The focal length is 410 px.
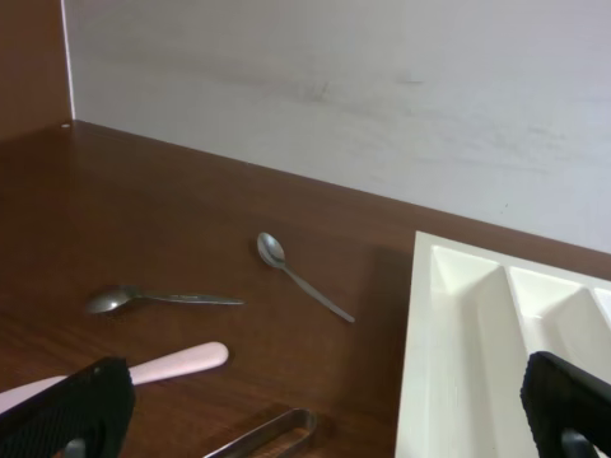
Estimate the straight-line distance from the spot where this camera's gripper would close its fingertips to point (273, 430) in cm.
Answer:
20.1

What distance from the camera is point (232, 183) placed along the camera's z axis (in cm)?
58.7

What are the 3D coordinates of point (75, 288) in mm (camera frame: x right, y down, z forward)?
(-196, 51, 365)

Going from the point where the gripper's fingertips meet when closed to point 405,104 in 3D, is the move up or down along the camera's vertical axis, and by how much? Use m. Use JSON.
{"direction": "up", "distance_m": 0.201}

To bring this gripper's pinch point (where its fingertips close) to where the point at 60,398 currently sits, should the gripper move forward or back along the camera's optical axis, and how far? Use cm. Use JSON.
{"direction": "back", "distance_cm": 2.0}

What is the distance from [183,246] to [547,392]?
401 mm

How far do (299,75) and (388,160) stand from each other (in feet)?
0.570

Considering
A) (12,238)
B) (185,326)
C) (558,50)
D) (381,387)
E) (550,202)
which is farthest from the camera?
(550,202)

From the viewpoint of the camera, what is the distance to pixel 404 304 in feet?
1.316

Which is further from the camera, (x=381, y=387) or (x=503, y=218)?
(x=503, y=218)

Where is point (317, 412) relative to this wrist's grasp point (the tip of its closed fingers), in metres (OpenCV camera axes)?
(0.004, 0.094, 0.191)

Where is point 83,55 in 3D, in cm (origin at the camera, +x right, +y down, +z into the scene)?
(-35.5, -27.9, 68.1)

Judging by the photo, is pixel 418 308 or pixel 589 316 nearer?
pixel 418 308

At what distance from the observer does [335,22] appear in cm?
53.6

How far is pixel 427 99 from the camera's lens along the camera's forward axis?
53.7 centimetres

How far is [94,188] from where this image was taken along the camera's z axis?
0.523m

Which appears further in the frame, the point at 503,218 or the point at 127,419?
the point at 503,218

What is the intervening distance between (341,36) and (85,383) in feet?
1.791

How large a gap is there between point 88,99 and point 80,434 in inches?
29.62

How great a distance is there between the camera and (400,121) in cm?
56.1

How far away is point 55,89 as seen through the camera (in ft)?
2.248

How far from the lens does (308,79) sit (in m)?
0.578

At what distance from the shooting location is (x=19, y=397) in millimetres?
263

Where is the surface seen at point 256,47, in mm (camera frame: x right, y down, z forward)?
(-68, -254, 584)

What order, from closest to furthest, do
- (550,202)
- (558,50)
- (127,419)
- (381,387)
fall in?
1. (127,419)
2. (381,387)
3. (558,50)
4. (550,202)

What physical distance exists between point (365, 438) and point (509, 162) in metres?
0.420

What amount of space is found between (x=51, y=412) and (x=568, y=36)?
1.896 ft
